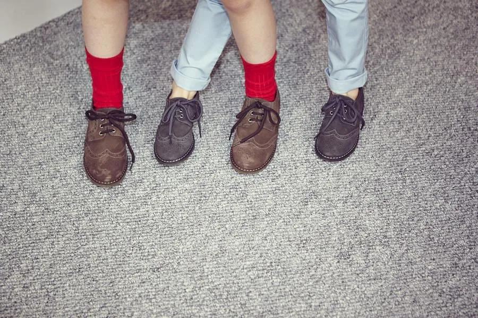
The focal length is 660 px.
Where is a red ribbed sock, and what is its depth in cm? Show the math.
Location: (106, 80)
Endpoints: (103, 58), (109, 106)
Apparent size = √((109 - 103)² + (106 - 58)²) = 48 px
Actual size ≈ 8.5 cm
Distance = focal length × actual size / apparent size = 660 × 8.5 / 48 = 116.9 cm
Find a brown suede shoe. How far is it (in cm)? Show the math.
Location: (255, 134)
Endpoints: (244, 172), (277, 90)
Apparent size = √((277 - 244)² + (172 - 90)²) = 88 px
Actual size ≈ 15.9 cm
Distance = focal length × actual size / apparent size = 660 × 15.9 / 88 = 119.2 cm
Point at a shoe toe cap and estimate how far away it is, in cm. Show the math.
Location: (105, 168)
Endpoints: (85, 168), (126, 168)
Apparent size = 126 - 85 = 41 px
Actual size ≈ 7.3 cm
Distance = focal length × actual size / apparent size = 660 × 7.3 / 41 = 117.5 cm
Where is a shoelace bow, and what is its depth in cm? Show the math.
Location: (114, 123)
Endpoints: (90, 109), (135, 157)
Apparent size = √((135 - 90)² + (157 - 109)²) = 66 px
Actual size ≈ 11.7 cm
Distance = focal length × actual size / apparent size = 660 × 11.7 / 66 = 117.0 cm
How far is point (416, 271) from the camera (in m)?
1.118
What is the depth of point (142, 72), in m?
1.310
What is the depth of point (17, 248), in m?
1.129
